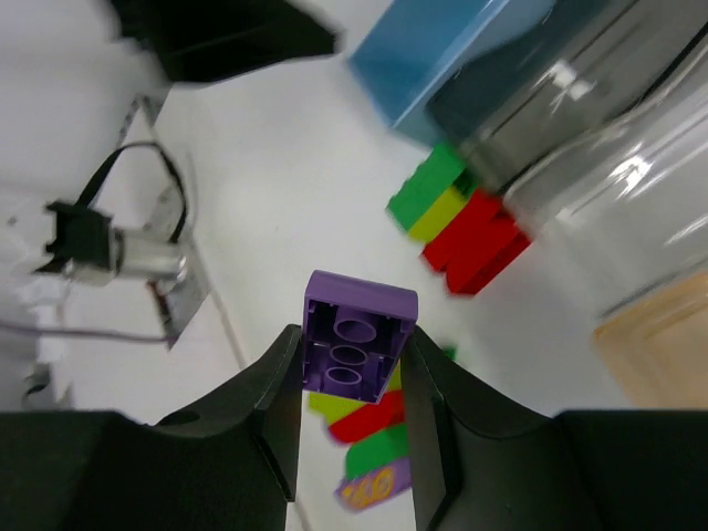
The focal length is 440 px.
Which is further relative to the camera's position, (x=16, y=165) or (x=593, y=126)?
(x=16, y=165)

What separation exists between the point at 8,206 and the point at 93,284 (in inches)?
4.77

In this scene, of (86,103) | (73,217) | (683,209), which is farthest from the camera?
(86,103)

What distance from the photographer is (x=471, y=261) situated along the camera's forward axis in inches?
10.83

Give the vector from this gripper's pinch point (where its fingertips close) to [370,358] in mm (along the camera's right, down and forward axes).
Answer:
(6, 9, 1)

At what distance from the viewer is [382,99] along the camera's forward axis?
11.49 inches

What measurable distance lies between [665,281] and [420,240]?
14.4cm

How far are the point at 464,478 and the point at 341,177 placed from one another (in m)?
0.359

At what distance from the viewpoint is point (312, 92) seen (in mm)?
437

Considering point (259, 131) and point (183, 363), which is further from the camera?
point (183, 363)

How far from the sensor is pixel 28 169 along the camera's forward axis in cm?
76.5

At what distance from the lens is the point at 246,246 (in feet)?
1.624

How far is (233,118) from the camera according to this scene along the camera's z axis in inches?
20.95

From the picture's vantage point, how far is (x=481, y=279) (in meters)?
0.288

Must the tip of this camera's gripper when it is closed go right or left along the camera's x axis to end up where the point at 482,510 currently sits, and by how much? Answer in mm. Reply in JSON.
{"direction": "right", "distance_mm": 20}

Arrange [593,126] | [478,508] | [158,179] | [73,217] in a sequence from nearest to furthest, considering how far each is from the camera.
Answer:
[478,508], [593,126], [73,217], [158,179]

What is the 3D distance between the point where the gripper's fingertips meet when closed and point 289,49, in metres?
0.142

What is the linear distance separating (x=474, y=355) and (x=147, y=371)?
1.695 feet

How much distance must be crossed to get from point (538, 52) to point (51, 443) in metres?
0.312

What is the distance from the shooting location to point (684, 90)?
0.231 m

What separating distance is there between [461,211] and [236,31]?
6.51 inches

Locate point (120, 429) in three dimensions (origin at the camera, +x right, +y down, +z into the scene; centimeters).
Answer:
(-2.1, 1.4, 3.7)

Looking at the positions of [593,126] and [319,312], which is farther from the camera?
[593,126]

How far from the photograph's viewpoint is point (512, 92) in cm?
29.0

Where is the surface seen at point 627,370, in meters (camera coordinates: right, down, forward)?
(0.123, 0.046, 0.200)

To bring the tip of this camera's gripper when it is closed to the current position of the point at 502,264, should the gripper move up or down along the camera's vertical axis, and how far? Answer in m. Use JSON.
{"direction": "up", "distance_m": 0.025}

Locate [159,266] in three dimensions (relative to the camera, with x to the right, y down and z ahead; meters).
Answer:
(-0.258, -0.006, 0.554)
